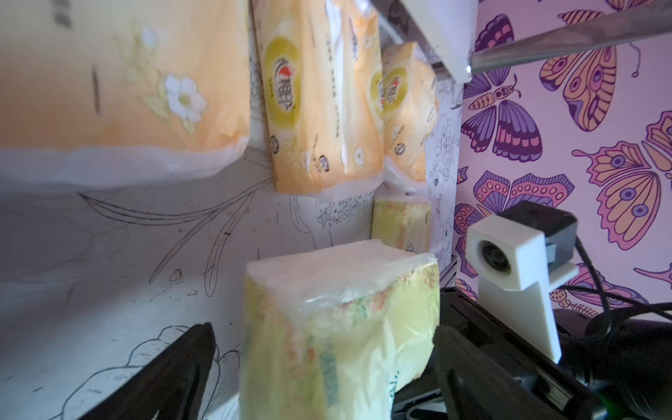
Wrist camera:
Would the hand remain short of the pale yellow-green tissue pack at 402,212 following a 30 centimetres forward move along its axis?
A: Yes
B: No
B
Which way should the end effector shift to line up with the pale yellow-green tissue pack at 402,212, left or right?
A: right
B: left
A
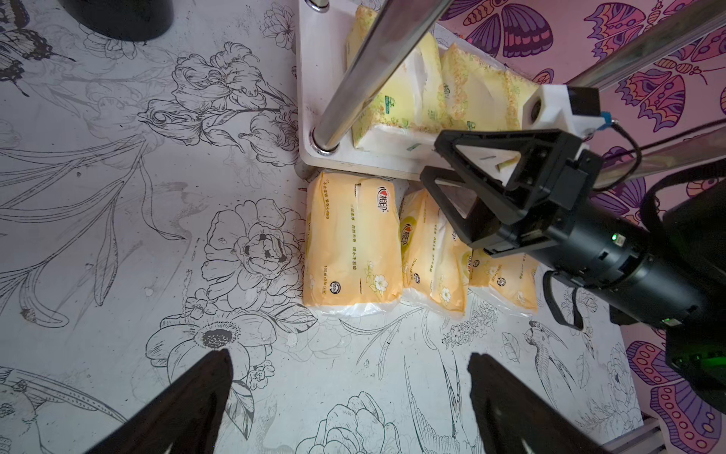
Would the hand remain short of the black vase at 124,19 following a 50 centimetres forward move along its axis?
A: No
B: Yes
A
Which way should the end effector shift to line up with the black vase at 124,19, left or right?
A: right
B: left
B
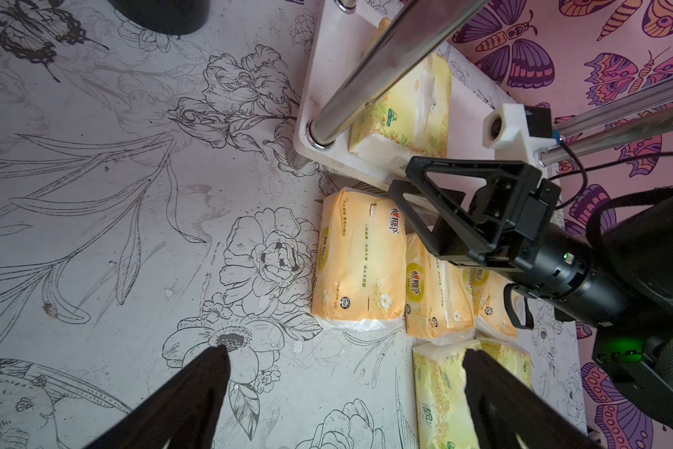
Would the hand remain short of the pale yellow-green tissue pack at 439,375 following a 6 centimetres forward move along its axis?
A: Yes
B: No
A
Which way should the end effector shift to line up with the black vase at 163,16, left or right?
A: left
B: right
A
